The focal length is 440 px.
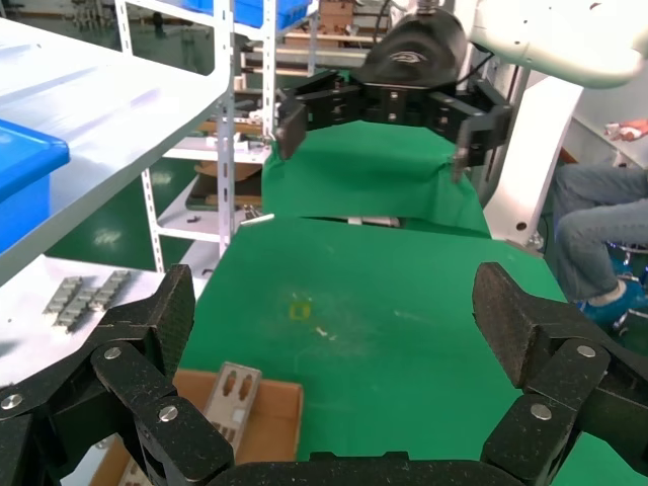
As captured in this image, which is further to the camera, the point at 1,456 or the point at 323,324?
the point at 323,324

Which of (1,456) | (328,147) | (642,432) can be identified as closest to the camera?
(1,456)

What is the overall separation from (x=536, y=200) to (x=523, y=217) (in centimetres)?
8.9

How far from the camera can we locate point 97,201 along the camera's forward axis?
403 mm

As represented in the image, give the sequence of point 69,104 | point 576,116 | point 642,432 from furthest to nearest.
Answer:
1. point 576,116
2. point 69,104
3. point 642,432

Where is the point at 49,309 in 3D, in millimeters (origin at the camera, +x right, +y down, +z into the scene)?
(-519, 125, 799)

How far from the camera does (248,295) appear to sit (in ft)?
2.342

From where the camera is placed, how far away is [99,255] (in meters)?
2.038

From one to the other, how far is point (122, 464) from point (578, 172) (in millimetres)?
2202

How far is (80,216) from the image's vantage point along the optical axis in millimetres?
380

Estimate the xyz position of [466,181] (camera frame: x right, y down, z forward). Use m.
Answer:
(0.435, -0.188, 1.378)

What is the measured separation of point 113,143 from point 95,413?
0.454 meters

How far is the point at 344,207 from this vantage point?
1.456 m

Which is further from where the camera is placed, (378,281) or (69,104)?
(378,281)

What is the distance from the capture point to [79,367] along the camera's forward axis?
10.1 cm

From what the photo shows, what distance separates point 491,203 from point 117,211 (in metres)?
1.930

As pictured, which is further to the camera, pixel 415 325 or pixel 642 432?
pixel 415 325

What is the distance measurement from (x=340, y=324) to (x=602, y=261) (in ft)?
4.921

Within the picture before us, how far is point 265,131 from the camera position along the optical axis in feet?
4.883

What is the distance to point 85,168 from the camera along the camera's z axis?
1.380 ft

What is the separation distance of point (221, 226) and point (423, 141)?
859 millimetres

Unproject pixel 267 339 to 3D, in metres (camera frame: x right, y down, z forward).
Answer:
(-0.082, 0.141, 0.636)

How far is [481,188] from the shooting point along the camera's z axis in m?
1.990
